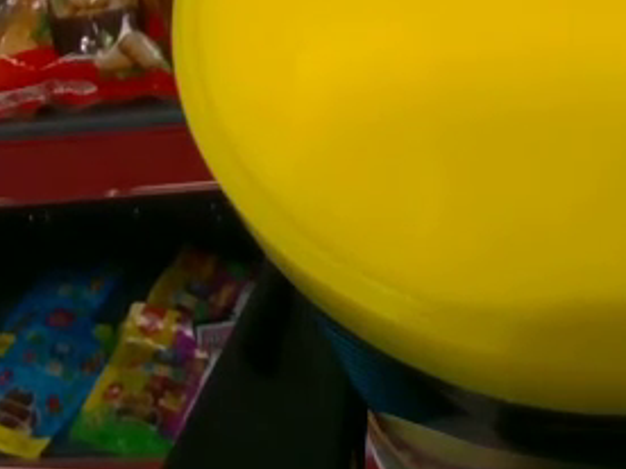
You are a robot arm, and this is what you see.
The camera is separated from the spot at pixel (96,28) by 45 cm.
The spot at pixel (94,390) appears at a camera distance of 82 cm.
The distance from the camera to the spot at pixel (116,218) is 94 cm.
